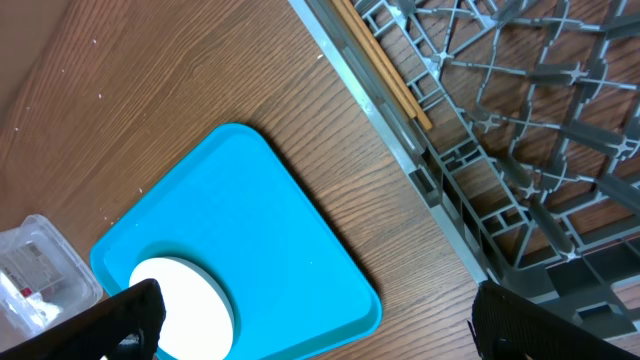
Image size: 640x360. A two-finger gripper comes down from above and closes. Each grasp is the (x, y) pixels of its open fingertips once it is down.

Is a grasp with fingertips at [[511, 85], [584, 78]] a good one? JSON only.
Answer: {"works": false, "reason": "blocked"}

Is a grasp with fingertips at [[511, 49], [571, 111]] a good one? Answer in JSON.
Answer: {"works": false, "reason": "blocked"}

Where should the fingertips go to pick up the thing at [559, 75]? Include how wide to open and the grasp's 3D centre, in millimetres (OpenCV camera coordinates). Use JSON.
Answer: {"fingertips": [[520, 85], [580, 61]], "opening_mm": 42, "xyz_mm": [185, -83, 257]}

